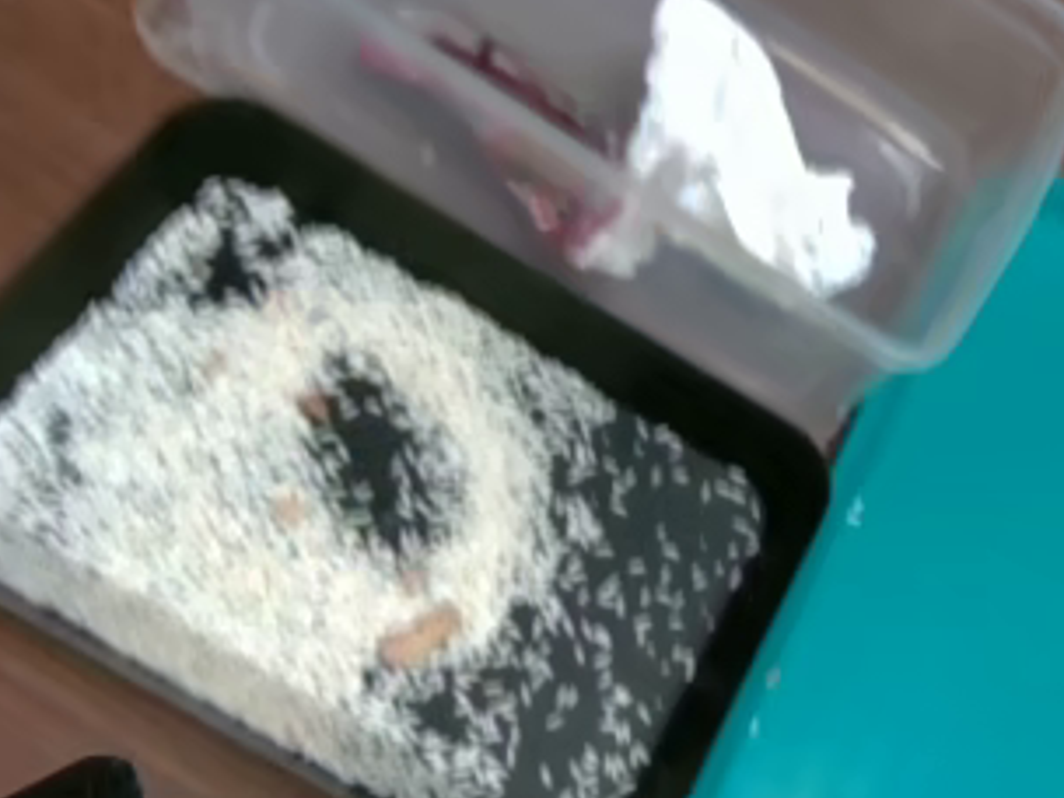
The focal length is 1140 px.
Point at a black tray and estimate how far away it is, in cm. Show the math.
Position in the image: (225, 138)
Endpoints: (6, 287), (728, 695)
Apparent size = √((728 − 6)² + (695 − 287)²) = 829 px
Real size ≈ 28.1 cm
Distance = focal length × real size / apparent size = 1140 × 28.1 / 829 = 38.6 cm
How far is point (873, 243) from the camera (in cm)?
49.5
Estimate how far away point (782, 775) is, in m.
0.41
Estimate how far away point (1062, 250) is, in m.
0.53
